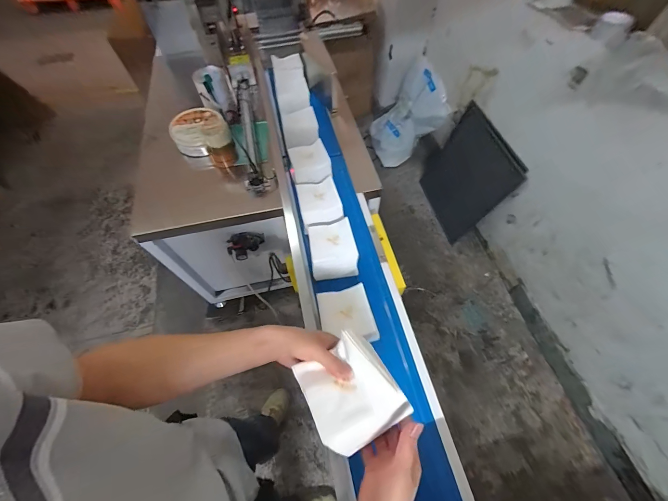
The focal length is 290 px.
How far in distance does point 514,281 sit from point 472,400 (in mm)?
636

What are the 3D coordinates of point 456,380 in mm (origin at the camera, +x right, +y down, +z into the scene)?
(571, 603, 1325)

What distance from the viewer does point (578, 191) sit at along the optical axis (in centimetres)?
114.3

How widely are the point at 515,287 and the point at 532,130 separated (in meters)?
0.755

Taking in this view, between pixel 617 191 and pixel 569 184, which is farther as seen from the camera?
pixel 569 184

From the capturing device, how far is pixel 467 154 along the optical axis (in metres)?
1.677

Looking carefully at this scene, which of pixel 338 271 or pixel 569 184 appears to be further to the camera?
pixel 569 184

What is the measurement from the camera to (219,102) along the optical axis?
107.4 centimetres

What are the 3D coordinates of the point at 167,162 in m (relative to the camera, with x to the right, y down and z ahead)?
(-0.612, -0.323, 1.050)

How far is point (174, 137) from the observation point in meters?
1.012

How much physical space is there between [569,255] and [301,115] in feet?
4.051

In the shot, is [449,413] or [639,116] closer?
[639,116]

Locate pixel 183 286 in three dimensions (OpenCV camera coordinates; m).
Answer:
(-0.891, 0.212, 1.683)

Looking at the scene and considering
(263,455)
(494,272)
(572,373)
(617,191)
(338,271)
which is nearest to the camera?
(338,271)

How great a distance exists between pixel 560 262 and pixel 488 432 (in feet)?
2.662

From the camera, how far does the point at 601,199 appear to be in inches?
41.86

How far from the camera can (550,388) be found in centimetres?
129.2

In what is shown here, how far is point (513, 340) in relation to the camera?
4.656 ft

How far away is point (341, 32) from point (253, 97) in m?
0.669

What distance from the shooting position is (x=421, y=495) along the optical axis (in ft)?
1.618

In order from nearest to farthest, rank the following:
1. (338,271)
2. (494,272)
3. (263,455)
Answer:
(338,271)
(263,455)
(494,272)

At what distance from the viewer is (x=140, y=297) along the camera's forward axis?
1.660 m

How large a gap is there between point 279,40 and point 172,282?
4.858 ft
